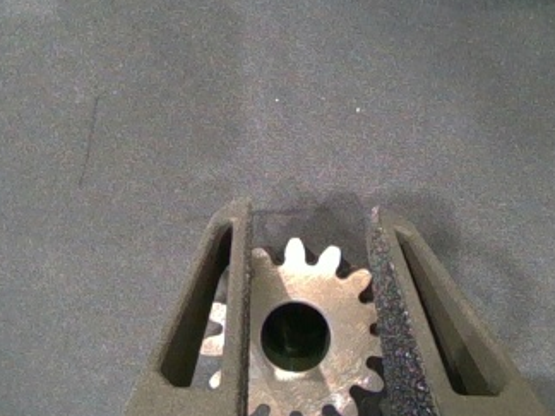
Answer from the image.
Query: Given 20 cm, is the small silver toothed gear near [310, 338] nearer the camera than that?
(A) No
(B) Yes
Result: B
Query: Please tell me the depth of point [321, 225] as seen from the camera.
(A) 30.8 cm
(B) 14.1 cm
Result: B
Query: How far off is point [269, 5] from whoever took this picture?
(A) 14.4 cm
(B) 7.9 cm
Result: A
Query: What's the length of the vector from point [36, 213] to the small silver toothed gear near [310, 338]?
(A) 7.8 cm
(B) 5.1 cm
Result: A
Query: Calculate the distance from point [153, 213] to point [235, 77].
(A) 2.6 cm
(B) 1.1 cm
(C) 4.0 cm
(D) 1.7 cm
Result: C
